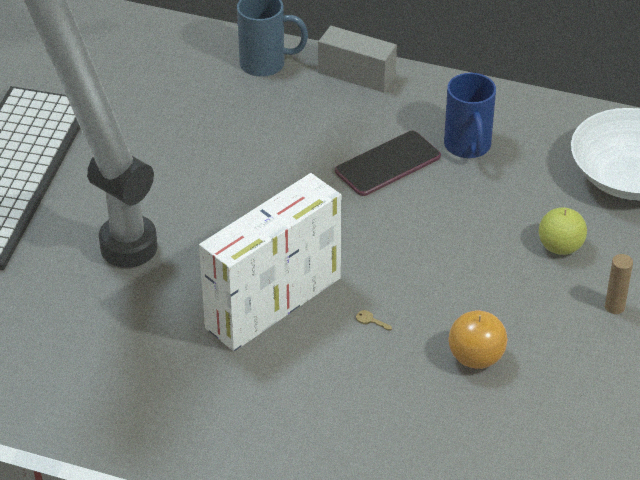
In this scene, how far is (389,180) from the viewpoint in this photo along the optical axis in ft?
7.83

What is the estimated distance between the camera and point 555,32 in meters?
3.85

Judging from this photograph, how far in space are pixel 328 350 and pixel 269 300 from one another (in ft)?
0.33

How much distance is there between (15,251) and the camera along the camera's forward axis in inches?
90.53

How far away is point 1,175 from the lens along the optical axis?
2386 millimetres

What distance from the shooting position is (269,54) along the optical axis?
2541 millimetres

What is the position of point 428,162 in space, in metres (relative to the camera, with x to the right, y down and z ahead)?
(0.155, -0.111, 2.417)

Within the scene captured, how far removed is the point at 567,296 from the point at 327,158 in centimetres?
42.0

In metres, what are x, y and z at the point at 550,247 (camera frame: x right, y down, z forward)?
(0.310, 0.010, 2.267)

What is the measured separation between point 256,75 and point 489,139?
0.38m

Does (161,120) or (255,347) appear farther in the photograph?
(161,120)

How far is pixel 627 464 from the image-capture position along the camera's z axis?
6.677ft

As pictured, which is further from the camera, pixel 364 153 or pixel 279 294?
pixel 364 153

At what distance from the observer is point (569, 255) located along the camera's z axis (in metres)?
2.29

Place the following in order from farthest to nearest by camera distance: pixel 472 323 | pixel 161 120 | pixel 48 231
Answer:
pixel 161 120, pixel 48 231, pixel 472 323

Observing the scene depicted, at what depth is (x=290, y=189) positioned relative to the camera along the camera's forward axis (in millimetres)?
2159

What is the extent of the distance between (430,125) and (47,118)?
0.56 meters

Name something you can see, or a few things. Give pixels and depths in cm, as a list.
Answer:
- mug (469,115): 237.7 cm
- key (369,318): 220.3 cm
